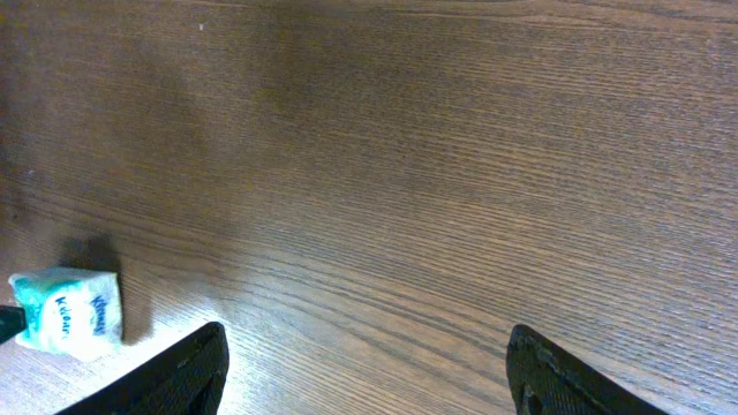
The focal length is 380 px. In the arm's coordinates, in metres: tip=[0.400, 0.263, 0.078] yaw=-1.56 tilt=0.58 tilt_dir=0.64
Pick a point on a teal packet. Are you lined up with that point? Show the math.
Teal packet: at (67, 297)
Spot straight below the gripper: (431, 285)
Offset right in the picture ≈ -0.214 m
Offset up in the picture ≈ -0.019 m
Picture right, in the arm's axes = (cos(yaw), sin(yaw)) = (cos(-1.56), sin(-1.56)) = (0.011, -1.000)
Picture up, in the arm's axes = (-sin(yaw), cos(yaw)) = (1.000, 0.011)
Move = offset right × picture right + offset up × picture up = -0.214 × (0.011, -1.000) + (-0.019) × (1.000, 0.011) = (-0.021, 0.214) m
New position = tip + move = (0.400, 0.263) + (-0.021, 0.214) = (0.379, 0.477) m
Distance to move = √((-0.021)² + 0.214²) = 0.215 m
Lined up (within 0.02 m)? 0.215 ≥ 0.02, so no
